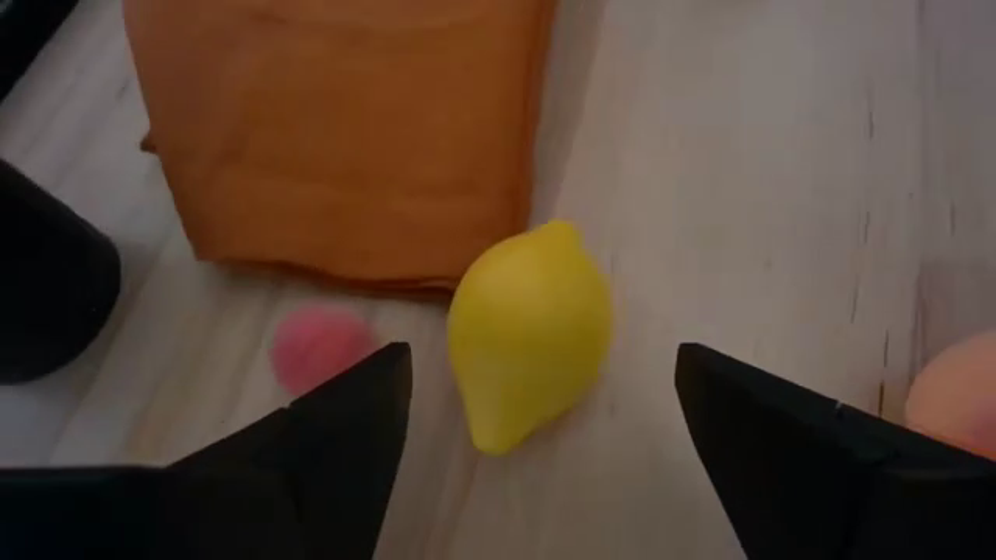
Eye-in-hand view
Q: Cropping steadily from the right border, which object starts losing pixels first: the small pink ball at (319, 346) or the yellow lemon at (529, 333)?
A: The yellow lemon.
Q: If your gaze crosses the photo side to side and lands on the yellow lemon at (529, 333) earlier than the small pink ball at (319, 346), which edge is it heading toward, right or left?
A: Left.
